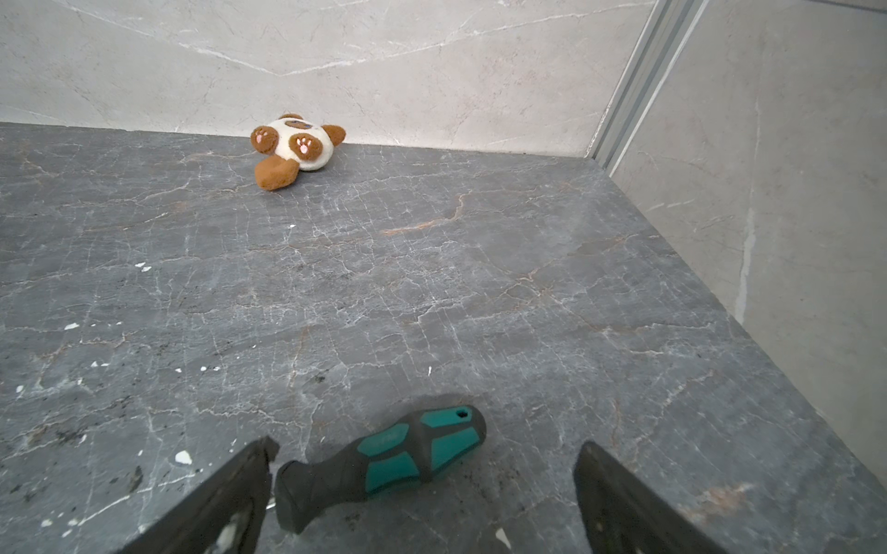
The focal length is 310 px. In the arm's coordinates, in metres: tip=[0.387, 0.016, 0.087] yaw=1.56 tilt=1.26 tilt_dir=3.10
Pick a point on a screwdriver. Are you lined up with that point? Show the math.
Screwdriver: at (395, 458)
Where the gripper would land, going straight down: (418, 513)
Error right in the image ≈ -0.013 m
Error up in the image ≈ 0.015 m
Image right, in the arm's axes = (cos(yaw), sin(yaw)) = (cos(1.56), sin(1.56)) = (0.011, 1.000)
Image up, in the arm's axes = (-sin(yaw), cos(yaw)) = (-1.000, 0.011)
Move = error right × image right + error up × image up = -0.013 × (0.011, 1.000) + 0.015 × (-1.000, 0.011) = (-0.015, -0.013) m
Target = tip + move = (0.387, 0.016) + (-0.015, -0.013) = (0.372, 0.003) m
Distance to move = √((-0.015)² + (-0.013)²) = 0.01985 m
Lined up (within 0.02 m)? 0.01985 < 0.02, so yes
